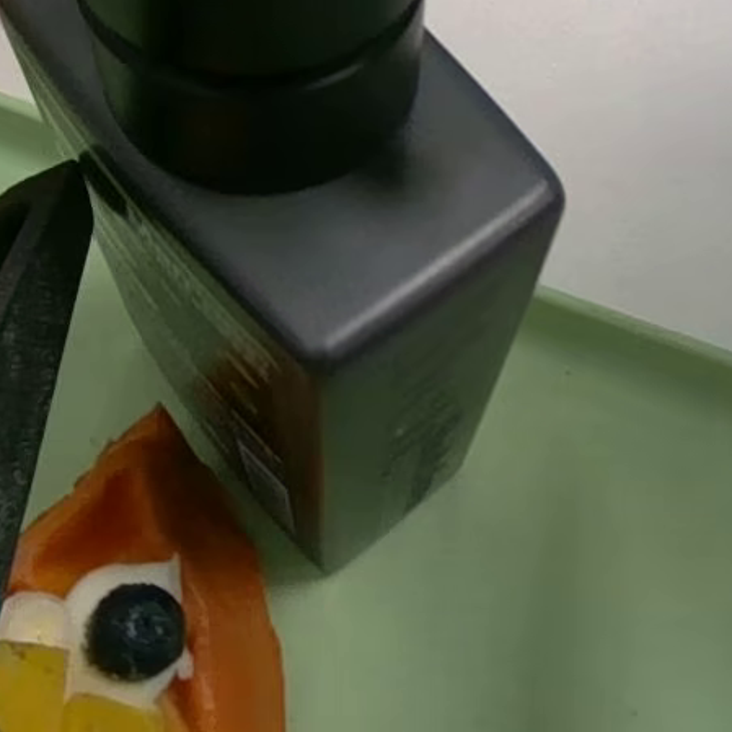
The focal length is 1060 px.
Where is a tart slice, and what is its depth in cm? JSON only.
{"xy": [175, 623], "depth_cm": 14.0}
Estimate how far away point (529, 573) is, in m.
0.186
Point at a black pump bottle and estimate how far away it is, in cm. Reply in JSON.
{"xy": [323, 266], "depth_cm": 9.6}
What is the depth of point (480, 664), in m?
0.180
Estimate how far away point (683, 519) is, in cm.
19.0
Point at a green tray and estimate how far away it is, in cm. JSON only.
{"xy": [662, 560], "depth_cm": 18.7}
